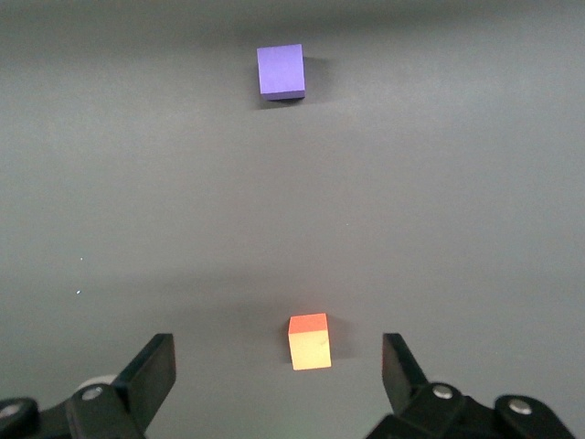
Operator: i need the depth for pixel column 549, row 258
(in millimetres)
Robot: about 560 millimetres
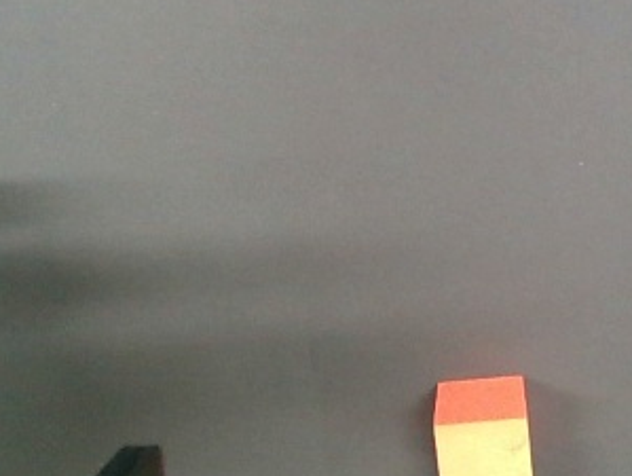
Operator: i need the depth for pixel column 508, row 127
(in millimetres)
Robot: about 518 millimetres
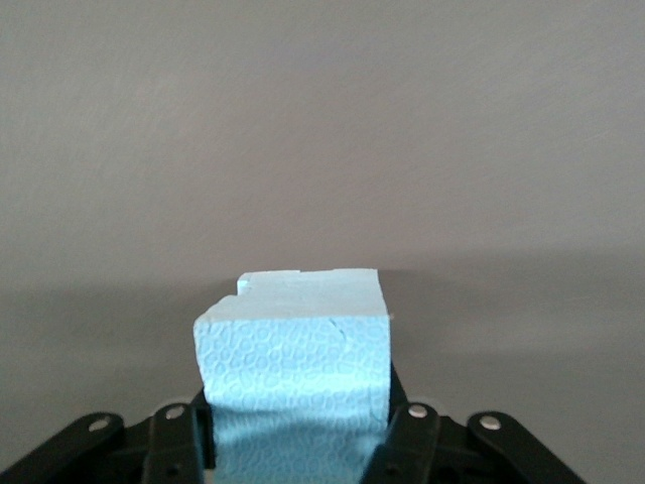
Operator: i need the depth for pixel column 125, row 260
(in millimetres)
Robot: about 201 millimetres
